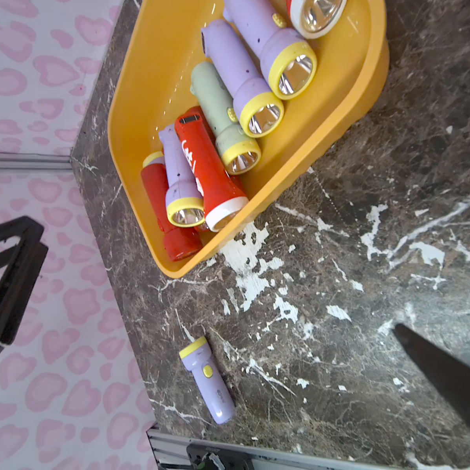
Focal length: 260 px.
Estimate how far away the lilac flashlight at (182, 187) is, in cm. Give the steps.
True size ≈ 10.8 cm
Endpoints: (176, 133), (187, 227)
Apparent size = √((187 − 176)² + (227 − 133)²) = 95 px
Depth = focal length × true size ÷ apparent size = 260 × 10.8 ÷ 95 = 29.6 cm
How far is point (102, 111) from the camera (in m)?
0.549
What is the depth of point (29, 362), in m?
0.557
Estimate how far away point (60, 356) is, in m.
0.596
